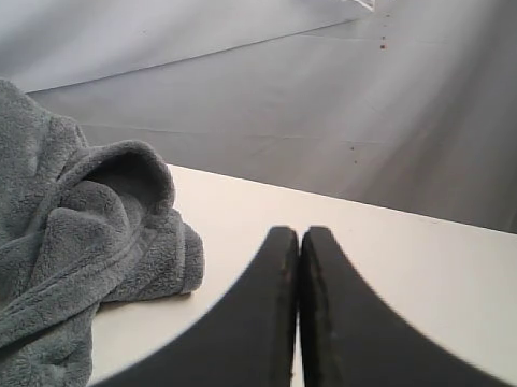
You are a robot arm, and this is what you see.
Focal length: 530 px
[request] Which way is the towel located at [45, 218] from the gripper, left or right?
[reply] left
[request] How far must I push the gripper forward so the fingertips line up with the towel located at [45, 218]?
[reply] 297 millimeters
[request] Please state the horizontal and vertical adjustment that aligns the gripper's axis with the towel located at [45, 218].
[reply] left by 204 millimeters, then down by 140 millimeters
